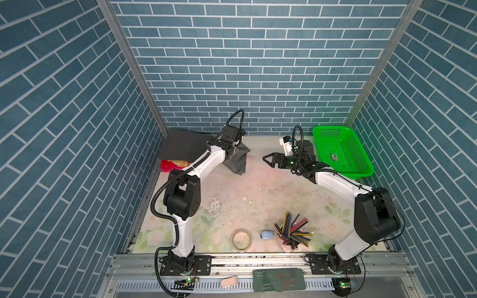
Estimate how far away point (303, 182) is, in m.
1.01
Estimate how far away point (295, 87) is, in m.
1.00
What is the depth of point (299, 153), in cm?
71.5
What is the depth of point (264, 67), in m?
0.92
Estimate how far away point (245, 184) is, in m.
1.00
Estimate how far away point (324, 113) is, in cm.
114.3
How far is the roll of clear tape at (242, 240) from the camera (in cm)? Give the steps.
Endpoints: (231, 240), (252, 240)
Actual size ≈ 9.1 cm
Apparent size = 252 - 231 = 21 px
Focal length ≈ 180 px
Depth = focal length * actual size / apparent size = 180 * 9.1 / 21 = 78.0 cm
